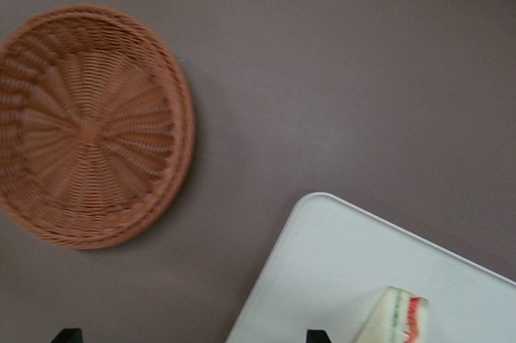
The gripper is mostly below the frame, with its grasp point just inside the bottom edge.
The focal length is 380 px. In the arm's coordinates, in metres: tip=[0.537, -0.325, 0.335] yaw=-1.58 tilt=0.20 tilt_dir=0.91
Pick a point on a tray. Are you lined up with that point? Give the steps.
Tray: pixel (332, 266)
Spot straight below the gripper: (256, 241)
Gap right in the image ≈ 0.095 m
Gap up in the image ≈ -0.030 m
Image right, in the arm's axes = (cos(yaw), sin(yaw)) = (cos(-1.58), sin(-1.58)) = (-0.009, -1.000)
Image up, in the arm's axes = (-sin(yaw), cos(yaw)) = (1.000, -0.009)
Move = gap right * image right + gap up * image up = 0.095 * (-0.009, -1.000) + (-0.030) * (1.000, -0.009) = (-0.031, -0.095) m
Goal = tip + move = (0.537, -0.325) + (-0.031, -0.095) = (0.506, -0.420) m
Length of the move = sqrt((-0.031)^2 + (-0.095)^2) = 0.100 m
Lined up (within 0.02 m)? 0.100 >= 0.02, so no
